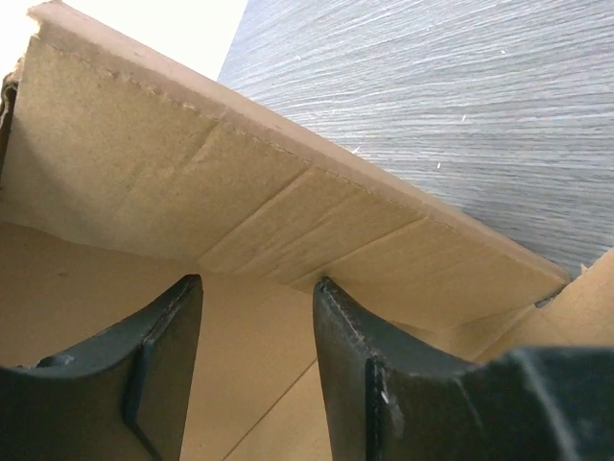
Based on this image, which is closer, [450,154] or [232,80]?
[450,154]

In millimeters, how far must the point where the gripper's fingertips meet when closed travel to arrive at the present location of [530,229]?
115

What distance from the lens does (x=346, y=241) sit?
0.426 ft

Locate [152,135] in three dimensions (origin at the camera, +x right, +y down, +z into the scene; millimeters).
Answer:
(-35, -21, 90)

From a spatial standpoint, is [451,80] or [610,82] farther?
[451,80]

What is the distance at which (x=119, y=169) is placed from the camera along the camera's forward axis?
0.10 metres

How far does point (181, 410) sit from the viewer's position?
111 millimetres

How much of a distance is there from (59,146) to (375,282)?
4.30 inches

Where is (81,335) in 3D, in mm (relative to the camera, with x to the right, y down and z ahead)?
(-89, 41, 153)

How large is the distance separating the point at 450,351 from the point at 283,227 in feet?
0.35

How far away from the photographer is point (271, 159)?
0.10 metres

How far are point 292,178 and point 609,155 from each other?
0.424 ft

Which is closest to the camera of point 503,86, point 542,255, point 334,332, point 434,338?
point 334,332

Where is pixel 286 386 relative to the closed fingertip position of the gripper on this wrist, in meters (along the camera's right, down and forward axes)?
(0.007, 0.073, 0.097)

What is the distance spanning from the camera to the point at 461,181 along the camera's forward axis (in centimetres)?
21.2

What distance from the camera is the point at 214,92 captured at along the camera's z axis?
0.302 feet

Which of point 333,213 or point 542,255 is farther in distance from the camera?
point 542,255

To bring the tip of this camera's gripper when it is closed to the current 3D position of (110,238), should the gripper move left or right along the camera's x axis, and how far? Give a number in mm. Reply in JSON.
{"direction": "left", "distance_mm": 40}

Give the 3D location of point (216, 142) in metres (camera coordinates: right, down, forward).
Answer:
(-0.021, -0.020, 0.094)

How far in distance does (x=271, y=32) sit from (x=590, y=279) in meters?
0.47

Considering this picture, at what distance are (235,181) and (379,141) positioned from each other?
18.6 cm

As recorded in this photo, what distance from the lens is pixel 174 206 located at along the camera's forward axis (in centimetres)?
11.1

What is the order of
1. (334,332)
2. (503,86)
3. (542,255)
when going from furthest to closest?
(503,86) > (542,255) > (334,332)

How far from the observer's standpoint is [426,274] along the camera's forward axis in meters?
0.15

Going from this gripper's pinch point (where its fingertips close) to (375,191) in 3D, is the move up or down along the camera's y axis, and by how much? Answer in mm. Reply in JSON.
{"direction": "up", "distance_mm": 30}

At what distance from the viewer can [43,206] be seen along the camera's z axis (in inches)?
4.15

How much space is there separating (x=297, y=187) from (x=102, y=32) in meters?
0.06
